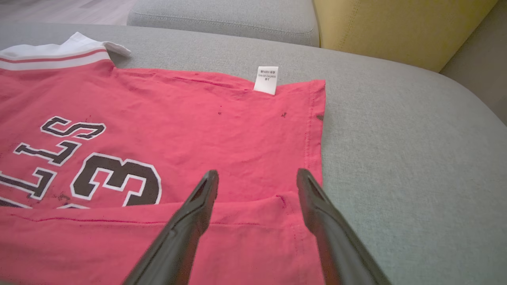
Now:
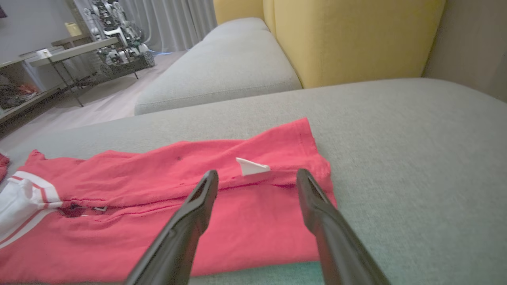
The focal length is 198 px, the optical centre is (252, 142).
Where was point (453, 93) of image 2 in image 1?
[465, 100]
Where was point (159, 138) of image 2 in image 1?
[155, 61]
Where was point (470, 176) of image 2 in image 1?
[450, 184]
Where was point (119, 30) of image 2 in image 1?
out of view
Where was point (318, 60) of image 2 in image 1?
[347, 19]
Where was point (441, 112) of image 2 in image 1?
[447, 115]
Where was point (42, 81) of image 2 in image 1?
out of view
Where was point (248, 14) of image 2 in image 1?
out of view
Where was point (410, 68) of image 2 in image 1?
[433, 59]
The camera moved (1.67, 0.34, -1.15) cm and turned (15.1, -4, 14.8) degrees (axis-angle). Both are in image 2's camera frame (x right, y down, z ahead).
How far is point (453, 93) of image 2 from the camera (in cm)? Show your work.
Match in image 1: (465, 100)
Lens distortion: too large to triangulate
Depth ≈ 32.1 cm
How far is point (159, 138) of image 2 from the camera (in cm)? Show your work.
Match in image 1: (155, 61)
Lens distortion: small
Corrected for the turn = (155, 61) rotated by (-15.1, 4, -14.8) degrees = (167, 141)
Parallax in x = 167 − 159 = 8 px, too small to triangulate
Depth ≈ 32.5 cm
